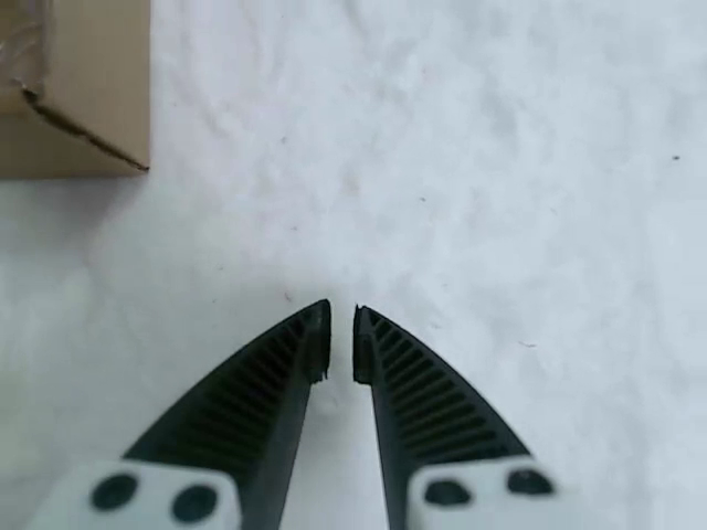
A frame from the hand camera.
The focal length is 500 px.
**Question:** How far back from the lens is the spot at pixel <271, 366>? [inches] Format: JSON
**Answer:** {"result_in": 4.4}

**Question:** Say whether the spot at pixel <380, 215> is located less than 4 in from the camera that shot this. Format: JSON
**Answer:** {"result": false}

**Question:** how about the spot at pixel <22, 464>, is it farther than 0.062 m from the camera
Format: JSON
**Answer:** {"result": true}

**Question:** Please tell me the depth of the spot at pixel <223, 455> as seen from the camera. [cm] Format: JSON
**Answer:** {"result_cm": 8.6}

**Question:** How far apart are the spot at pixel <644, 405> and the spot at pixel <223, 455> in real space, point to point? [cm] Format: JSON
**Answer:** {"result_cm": 12.8}

